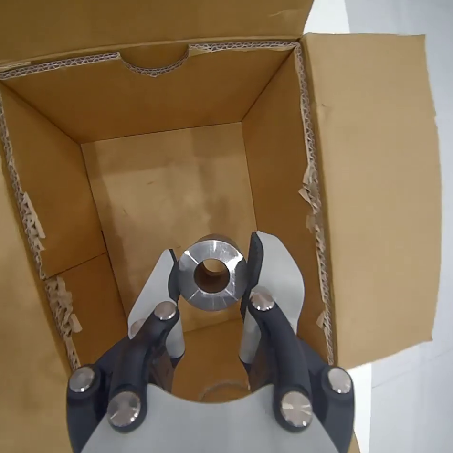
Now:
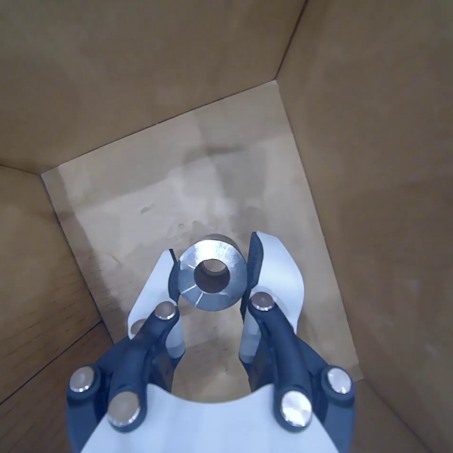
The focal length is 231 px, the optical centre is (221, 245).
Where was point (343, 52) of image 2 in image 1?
[271, 125]
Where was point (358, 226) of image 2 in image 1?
[270, 208]
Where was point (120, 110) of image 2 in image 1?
[152, 121]
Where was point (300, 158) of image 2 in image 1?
[248, 169]
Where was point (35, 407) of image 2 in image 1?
[80, 280]
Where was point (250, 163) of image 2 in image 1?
[220, 166]
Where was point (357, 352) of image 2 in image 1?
hidden
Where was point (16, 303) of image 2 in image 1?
[74, 220]
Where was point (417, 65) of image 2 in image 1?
[290, 141]
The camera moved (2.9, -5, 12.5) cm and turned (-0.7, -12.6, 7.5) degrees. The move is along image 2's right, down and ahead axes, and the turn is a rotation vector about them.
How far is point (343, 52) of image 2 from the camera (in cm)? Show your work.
Same point in image 1: (271, 125)
Lens distortion: too large to triangulate
Estimated depth ≈ 10.3 cm
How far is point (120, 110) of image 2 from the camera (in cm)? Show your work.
Same point in image 1: (152, 121)
Lens distortion: too large to triangulate
Estimated depth ≈ 15.4 cm
